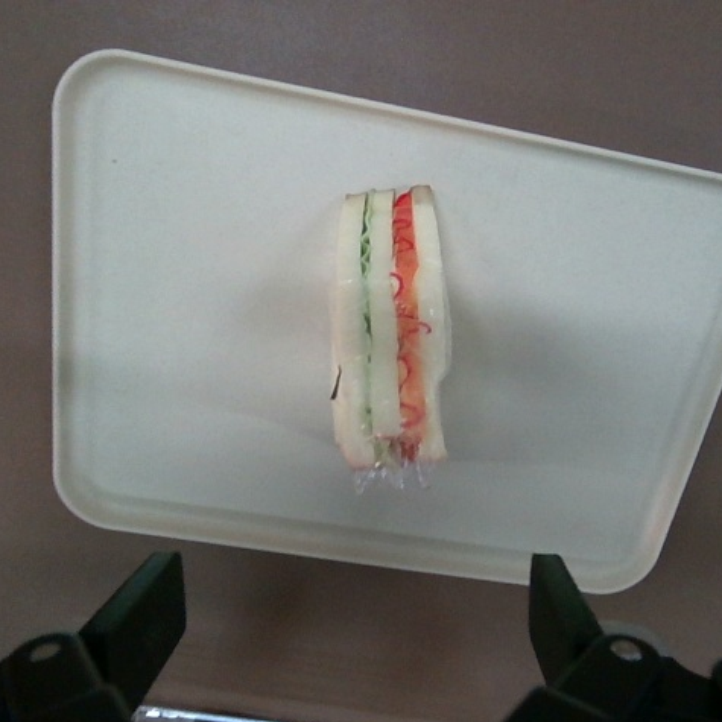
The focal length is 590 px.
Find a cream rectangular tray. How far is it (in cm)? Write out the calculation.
Location: (605, 269)
Opposite edges: (54, 276), (711, 410)
Span in pixels = sqrt((711 - 54)^2 + (410 - 276)^2) = 671 px
True span: about 38.1 cm
Depth = focal length * true span / span in pixels = 590 * 38.1 / 671 = 33.5 cm
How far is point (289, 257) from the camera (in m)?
0.32
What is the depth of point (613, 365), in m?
0.34
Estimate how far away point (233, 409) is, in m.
0.35
